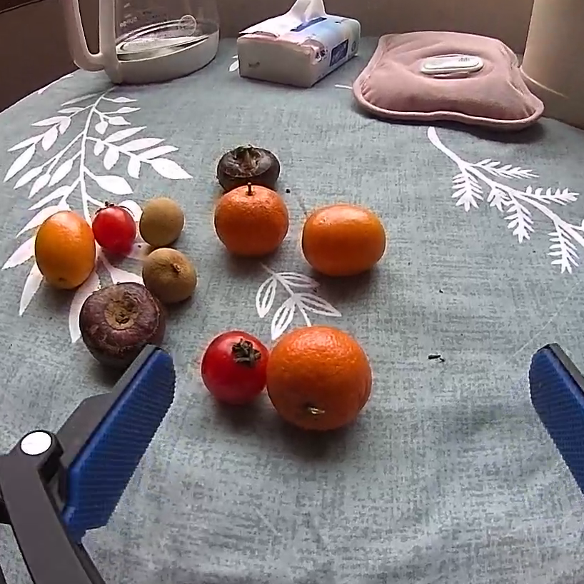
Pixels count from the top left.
To bring the camera into contact with one of the tissue pack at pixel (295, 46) or the big round orange at pixel (318, 375), which needs less travel?
The big round orange.
Suppose someone stood far beyond both objects, looking straight back toward the camera. Which would be farther from them, the big round orange at pixel (318, 375) or the tissue pack?
The big round orange.
Cropping away the lower part of the picture bit by bit, which of the big round orange at pixel (318, 375) or the tissue pack is the last to remain?
The tissue pack.
